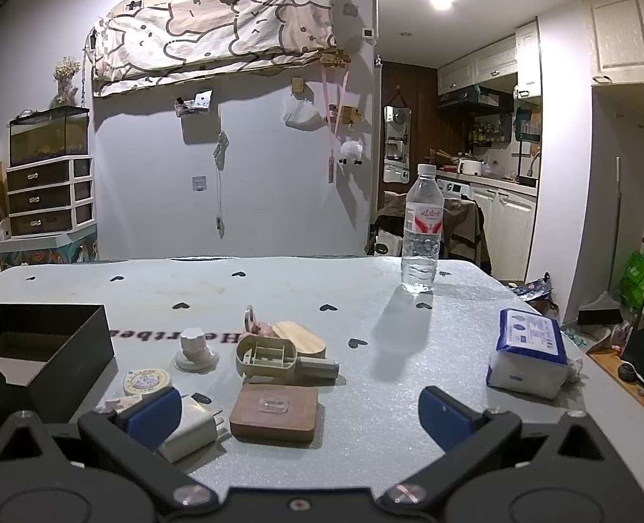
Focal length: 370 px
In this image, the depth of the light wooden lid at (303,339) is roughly 0.41m.
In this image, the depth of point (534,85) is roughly 1.70m.
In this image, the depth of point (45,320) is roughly 0.37m.
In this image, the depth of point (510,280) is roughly 2.07m.
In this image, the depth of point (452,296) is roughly 0.62m.
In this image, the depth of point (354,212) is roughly 1.41m.
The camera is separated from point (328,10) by 1.13m.
